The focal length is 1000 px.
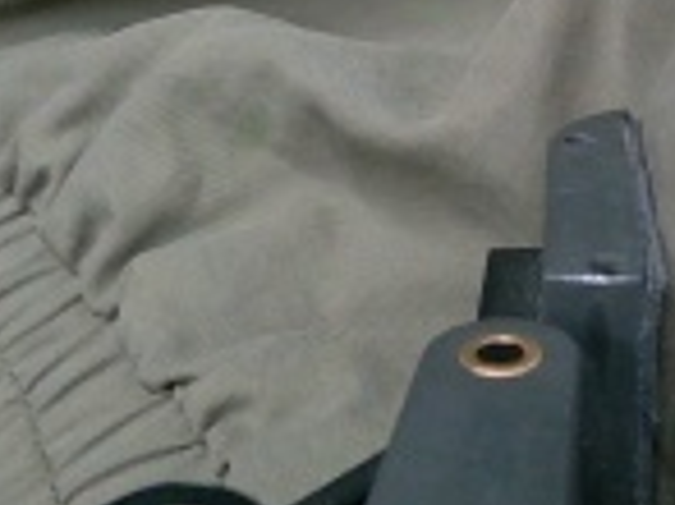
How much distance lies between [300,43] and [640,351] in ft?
0.32

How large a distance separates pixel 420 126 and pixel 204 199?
0.174 ft

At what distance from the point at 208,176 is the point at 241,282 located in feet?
0.07

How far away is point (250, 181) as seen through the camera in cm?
16.1

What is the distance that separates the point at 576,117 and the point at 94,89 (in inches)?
4.16

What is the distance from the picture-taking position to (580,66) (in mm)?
109

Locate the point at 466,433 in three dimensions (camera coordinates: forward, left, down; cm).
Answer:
(6.3, -0.8, 1.1)

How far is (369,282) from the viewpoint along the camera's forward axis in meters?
0.14

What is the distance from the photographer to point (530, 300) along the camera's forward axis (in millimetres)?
86

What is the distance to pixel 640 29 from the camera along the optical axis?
0.336ft

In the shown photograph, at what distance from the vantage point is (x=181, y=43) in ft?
0.57

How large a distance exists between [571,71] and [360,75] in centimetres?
4.4

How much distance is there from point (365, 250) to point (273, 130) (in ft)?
0.10

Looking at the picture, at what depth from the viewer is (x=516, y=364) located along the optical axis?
0.228 feet

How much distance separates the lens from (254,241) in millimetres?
155

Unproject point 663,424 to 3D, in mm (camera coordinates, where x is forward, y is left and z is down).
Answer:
(83, -27, 15)

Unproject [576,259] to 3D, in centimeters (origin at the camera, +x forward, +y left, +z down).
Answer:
(7.8, -1.9, 0.1)

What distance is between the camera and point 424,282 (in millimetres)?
128
